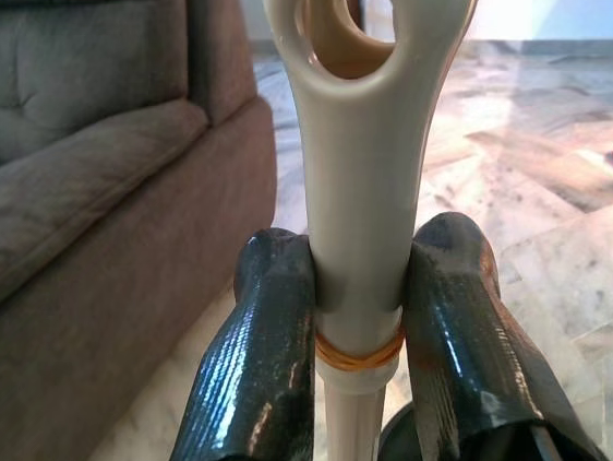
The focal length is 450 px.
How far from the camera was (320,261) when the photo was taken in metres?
0.087

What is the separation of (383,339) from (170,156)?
2.664ft

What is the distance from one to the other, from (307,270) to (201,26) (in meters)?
0.951

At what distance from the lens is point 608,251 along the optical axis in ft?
3.757

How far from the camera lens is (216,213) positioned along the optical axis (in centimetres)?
97.7

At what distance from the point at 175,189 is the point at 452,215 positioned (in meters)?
0.812

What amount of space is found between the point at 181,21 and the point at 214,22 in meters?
0.076

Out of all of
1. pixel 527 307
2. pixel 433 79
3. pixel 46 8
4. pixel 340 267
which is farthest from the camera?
pixel 527 307

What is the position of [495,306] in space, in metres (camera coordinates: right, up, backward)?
(0.029, -0.012, -0.066)

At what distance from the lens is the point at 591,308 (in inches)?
39.70

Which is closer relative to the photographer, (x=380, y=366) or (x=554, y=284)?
(x=380, y=366)

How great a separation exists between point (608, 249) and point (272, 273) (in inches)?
53.07

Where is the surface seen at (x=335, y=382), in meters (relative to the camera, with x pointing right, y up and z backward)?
(0.007, -0.037, -0.108)

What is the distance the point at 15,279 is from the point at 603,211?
144.2 cm

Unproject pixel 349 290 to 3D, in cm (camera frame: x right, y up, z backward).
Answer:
(0.9, -1.2, -8.8)

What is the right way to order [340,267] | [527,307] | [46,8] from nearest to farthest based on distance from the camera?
[340,267]
[46,8]
[527,307]

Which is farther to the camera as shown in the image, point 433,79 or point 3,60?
point 3,60

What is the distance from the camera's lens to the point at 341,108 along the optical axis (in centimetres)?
6.4

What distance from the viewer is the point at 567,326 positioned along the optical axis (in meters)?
0.981

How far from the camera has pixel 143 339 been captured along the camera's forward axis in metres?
0.847

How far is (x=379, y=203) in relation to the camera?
7.4 centimetres

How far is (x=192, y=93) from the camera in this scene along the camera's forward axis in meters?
0.931
